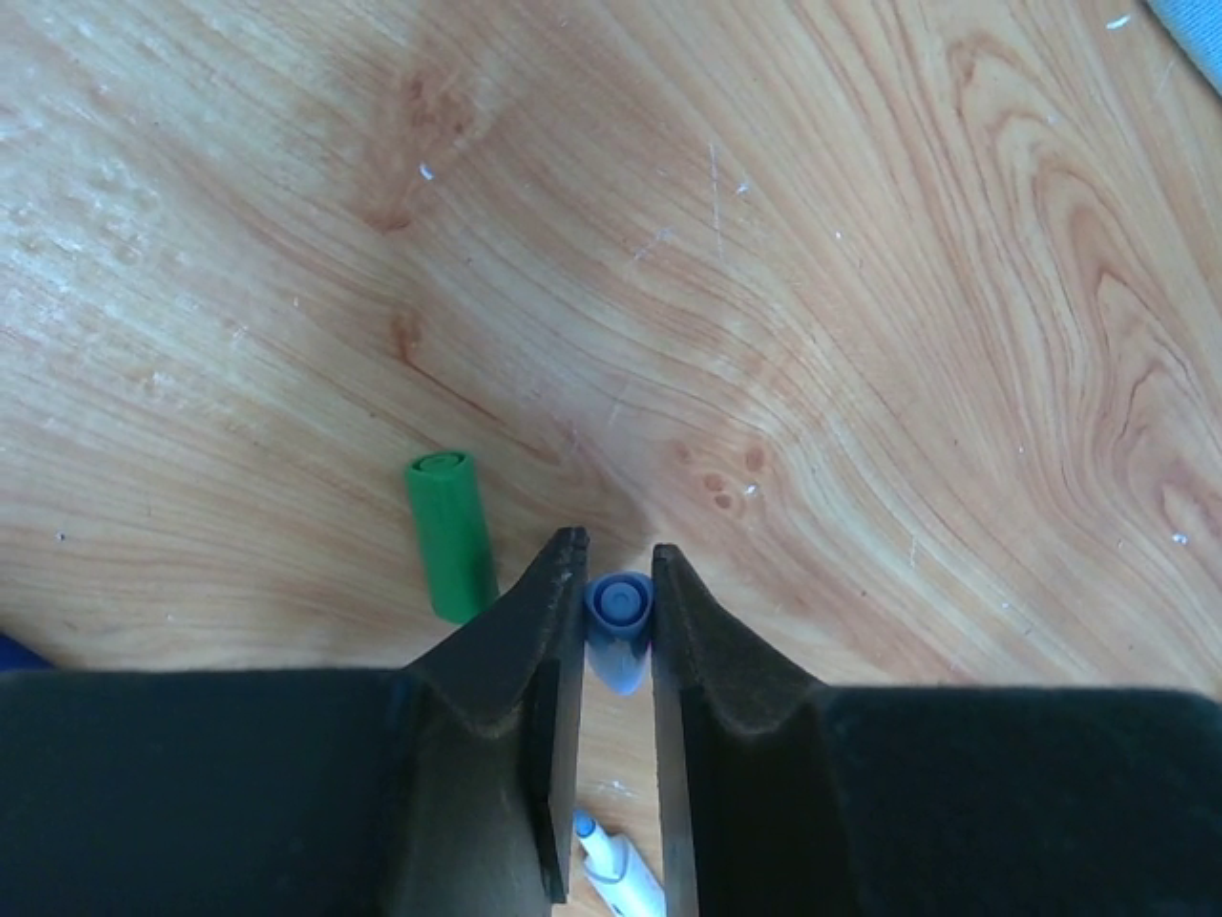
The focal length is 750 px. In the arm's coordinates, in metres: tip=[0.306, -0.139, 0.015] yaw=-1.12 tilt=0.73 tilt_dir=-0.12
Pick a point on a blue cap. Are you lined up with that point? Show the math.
Blue cap: pixel (613, 604)
Where the gripper would land if lowered straight down: (606, 546)
Error right in the image: about -0.011 m
Error up in the image: about 0.002 m
Image right, in the arm's axes = (cos(yaw), sin(yaw)) = (cos(-1.12), sin(-1.12)) = (0.436, -0.900)
Image up, in the arm's axes = (-sin(yaw), cos(yaw)) = (0.900, 0.436)
Move = error right * image right + error up * image up = -0.011 * (0.436, -0.900) + 0.002 * (0.900, 0.436) = (-0.003, 0.011) m
Goal = tip + move = (0.306, -0.139) + (-0.003, 0.011) = (0.303, -0.128) m
Distance to move = sqrt((-0.003)^2 + 0.011^2) = 0.011 m
Lined up (within 0.02 m)? 0.011 < 0.02, so yes
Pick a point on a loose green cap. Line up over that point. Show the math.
Loose green cap: pixel (449, 533)
Where the gripper would land if lowered straight down: (606, 546)
Error right in the image: about -0.034 m
Error up in the image: about 0.011 m
Image right, in the arm's axes = (cos(yaw), sin(yaw)) = (cos(-1.12), sin(-1.12)) = (0.436, -0.900)
Image up, in the arm's axes = (-sin(yaw), cos(yaw)) = (0.900, 0.436)
Move = error right * image right + error up * image up = -0.034 * (0.436, -0.900) + 0.011 * (0.900, 0.436) = (-0.005, 0.035) m
Goal = tip + move = (0.306, -0.139) + (-0.005, 0.035) = (0.301, -0.104) m
Distance to move = sqrt((-0.005)^2 + 0.035^2) = 0.035 m
Lined up already (within 0.02 m)? 0.035 >= 0.02, so no
